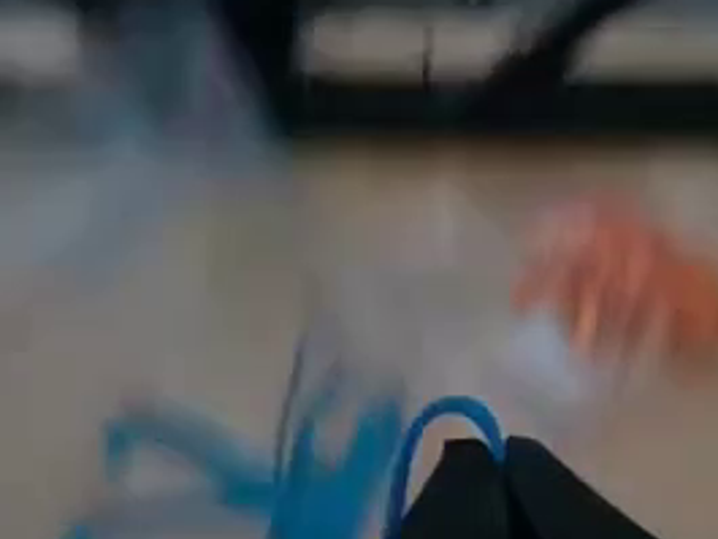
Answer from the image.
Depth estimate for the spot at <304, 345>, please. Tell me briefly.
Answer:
The spot at <304, 345> has a depth from the camera of 40.9 centimeters.
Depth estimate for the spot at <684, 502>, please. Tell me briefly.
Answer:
The spot at <684, 502> has a depth from the camera of 32.8 centimeters.
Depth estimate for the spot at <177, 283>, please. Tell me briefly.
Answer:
The spot at <177, 283> has a depth from the camera of 45.0 centimeters.
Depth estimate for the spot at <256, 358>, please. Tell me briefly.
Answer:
The spot at <256, 358> has a depth from the camera of 40.4 centimeters.
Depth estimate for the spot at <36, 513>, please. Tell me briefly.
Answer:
The spot at <36, 513> has a depth from the camera of 33.9 centimeters.
